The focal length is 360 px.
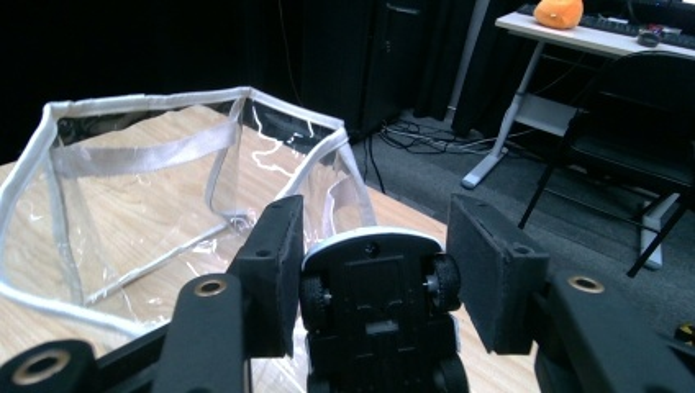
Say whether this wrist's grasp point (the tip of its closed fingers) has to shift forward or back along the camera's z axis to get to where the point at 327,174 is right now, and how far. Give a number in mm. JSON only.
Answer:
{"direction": "forward", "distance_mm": 152}

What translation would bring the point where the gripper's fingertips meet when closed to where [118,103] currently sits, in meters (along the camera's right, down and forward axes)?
(-0.187, -0.079, 0.164)

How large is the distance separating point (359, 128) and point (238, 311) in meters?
1.708

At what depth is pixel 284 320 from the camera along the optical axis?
0.242 ft

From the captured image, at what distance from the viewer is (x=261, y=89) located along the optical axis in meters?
1.609

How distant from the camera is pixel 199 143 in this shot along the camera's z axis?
0.361 m

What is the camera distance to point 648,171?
1.160 m

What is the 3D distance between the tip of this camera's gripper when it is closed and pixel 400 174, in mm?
1607

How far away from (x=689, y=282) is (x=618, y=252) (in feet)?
0.758

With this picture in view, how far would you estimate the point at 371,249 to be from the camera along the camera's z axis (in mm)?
92

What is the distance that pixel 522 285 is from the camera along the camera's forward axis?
0.233 feet

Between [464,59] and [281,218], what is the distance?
212.5cm

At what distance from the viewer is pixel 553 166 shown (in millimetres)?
1354

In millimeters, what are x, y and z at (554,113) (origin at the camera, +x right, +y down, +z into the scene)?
(942, -373, 1604)

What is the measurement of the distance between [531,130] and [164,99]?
1.906 metres

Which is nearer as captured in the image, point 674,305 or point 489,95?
point 674,305

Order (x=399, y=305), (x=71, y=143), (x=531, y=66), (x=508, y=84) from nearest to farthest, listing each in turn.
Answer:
(x=399, y=305), (x=71, y=143), (x=531, y=66), (x=508, y=84)

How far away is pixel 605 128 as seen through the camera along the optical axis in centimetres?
134.6

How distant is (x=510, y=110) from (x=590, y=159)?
0.547m

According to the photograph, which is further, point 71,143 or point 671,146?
point 671,146

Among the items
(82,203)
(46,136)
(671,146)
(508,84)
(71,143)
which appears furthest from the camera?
(508,84)

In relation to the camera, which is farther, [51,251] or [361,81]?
[361,81]

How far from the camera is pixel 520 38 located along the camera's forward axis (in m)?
1.729

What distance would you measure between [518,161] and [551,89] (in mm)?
384

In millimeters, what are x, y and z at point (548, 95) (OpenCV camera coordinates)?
(978, -488, 1720)

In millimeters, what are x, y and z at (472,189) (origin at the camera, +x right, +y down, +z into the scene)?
(582, -32, 1646)

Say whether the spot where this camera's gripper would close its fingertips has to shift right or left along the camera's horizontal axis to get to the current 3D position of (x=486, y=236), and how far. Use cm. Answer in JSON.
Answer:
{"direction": "right", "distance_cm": 2.2}
